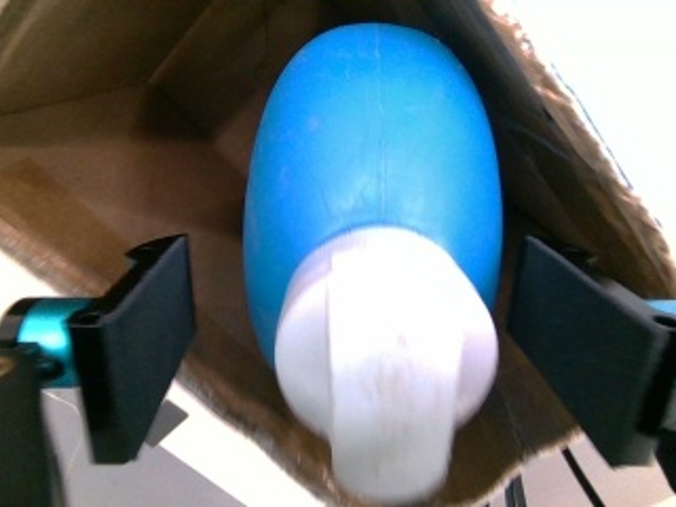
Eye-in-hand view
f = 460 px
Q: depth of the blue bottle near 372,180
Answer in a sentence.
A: Relative to the camera, the blue bottle near 372,180 sits at a depth of 3.3 inches.
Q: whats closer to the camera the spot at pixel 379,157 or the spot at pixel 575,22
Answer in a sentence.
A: Of the spot at pixel 379,157 and the spot at pixel 575,22, the shallower in depth is the spot at pixel 379,157.
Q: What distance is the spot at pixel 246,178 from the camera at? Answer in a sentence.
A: The range from the camera to the spot at pixel 246,178 is 9.7 inches.
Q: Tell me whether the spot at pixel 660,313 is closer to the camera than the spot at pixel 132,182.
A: Yes.
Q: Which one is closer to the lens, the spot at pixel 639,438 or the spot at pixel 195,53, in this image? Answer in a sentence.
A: Looking at the spot at pixel 639,438 and the spot at pixel 195,53, the camera sits closer to the spot at pixel 639,438.
